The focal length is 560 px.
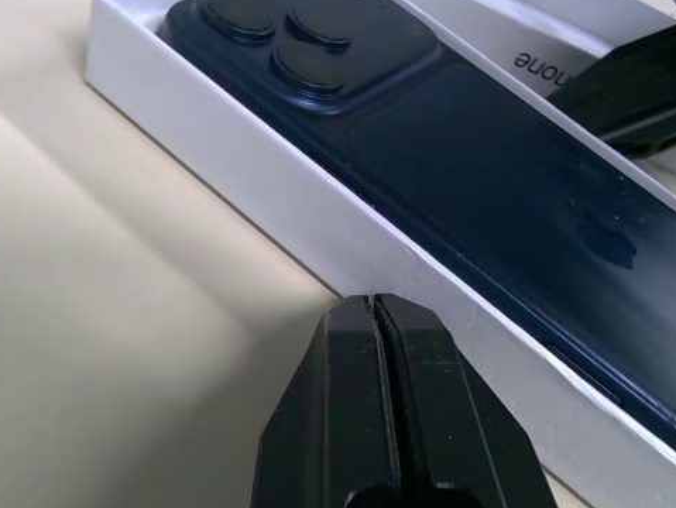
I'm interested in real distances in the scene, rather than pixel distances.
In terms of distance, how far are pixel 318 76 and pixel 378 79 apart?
0.018 metres

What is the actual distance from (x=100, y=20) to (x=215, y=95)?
0.030m

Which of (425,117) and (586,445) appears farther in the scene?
(425,117)

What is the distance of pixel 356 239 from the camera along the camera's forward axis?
9.7 cm

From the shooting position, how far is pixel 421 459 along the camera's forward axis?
58mm

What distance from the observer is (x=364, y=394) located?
6.4 cm

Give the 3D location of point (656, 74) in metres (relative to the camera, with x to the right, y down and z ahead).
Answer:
(0.089, -0.051, 0.157)

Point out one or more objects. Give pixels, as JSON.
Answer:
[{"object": "lid", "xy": [532, 9]}]

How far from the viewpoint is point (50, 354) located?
8.2cm

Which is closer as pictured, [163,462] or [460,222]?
[163,462]

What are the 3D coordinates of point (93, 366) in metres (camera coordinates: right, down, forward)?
(-0.037, 0.017, 0.083)

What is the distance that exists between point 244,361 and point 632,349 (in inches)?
2.64

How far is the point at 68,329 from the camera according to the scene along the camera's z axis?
85 millimetres

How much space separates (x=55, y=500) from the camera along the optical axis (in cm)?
7.1

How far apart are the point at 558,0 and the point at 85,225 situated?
0.203 metres

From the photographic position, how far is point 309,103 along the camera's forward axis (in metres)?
0.107

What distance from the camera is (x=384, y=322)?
82 mm

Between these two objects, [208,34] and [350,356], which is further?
[208,34]
